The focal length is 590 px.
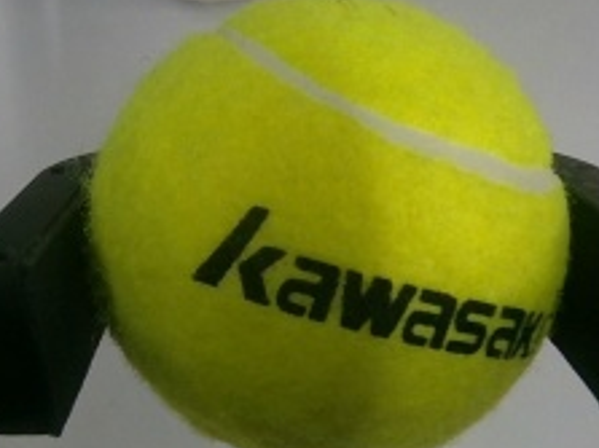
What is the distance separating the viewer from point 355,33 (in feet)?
0.24

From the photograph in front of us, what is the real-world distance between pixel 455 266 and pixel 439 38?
3.1 centimetres

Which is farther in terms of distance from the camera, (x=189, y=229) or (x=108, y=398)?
(x=108, y=398)

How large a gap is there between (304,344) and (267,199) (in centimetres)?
1.8

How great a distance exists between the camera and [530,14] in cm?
25.8

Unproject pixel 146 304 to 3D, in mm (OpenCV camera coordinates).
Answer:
(-20, 10, 74)

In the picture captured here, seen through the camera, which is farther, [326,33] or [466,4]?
[466,4]

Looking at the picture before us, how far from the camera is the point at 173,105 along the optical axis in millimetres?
72

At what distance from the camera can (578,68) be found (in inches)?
10.21

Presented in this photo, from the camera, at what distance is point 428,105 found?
0.07m

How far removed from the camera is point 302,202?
66mm

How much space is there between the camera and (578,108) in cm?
25.9

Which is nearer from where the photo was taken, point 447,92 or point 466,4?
point 447,92

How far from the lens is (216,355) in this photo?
7.2 cm

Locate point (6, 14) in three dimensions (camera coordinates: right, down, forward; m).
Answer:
(-0.124, -0.089, 0.237)

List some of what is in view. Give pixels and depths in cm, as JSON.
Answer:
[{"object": "ball", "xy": [329, 229], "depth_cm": 6.6}]
